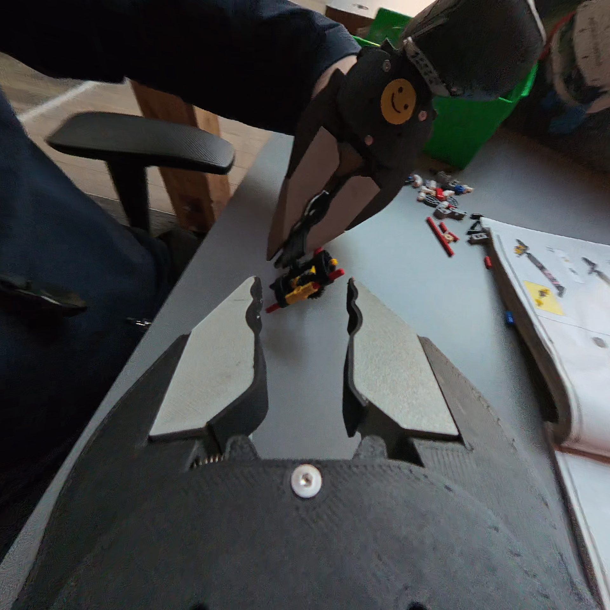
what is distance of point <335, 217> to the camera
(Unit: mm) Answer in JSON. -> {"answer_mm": 201}
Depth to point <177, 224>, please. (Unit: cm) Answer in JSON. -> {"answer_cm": 119.7}
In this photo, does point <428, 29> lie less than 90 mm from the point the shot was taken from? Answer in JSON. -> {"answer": false}
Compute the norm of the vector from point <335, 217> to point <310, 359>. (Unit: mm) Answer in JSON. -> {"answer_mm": 116}
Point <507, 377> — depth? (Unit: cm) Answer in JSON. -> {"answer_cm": 22.6}
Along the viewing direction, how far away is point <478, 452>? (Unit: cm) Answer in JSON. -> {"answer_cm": 5.8}
